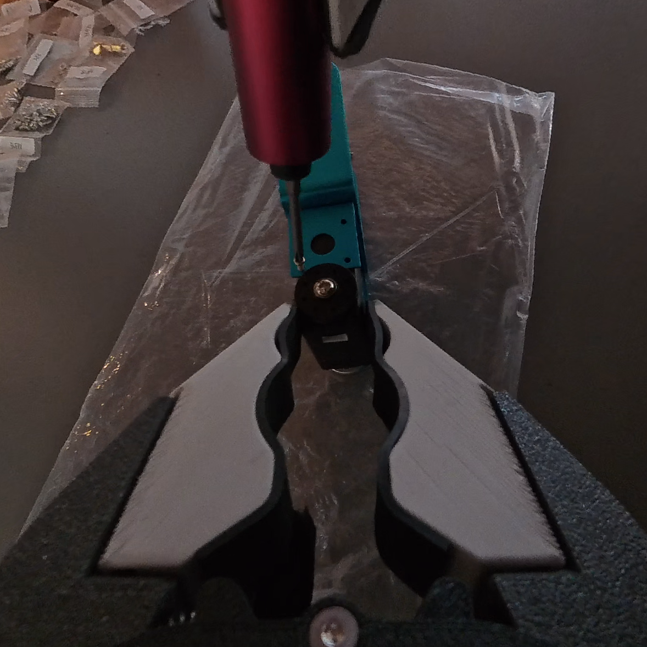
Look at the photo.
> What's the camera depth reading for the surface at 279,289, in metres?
Roughly 0.203m.
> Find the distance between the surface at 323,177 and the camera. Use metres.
Roughly 0.146m.
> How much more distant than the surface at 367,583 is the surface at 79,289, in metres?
Roughly 0.088m.
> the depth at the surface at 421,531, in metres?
Roughly 0.065m.
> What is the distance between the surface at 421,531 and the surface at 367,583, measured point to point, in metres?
Roughly 0.094m.
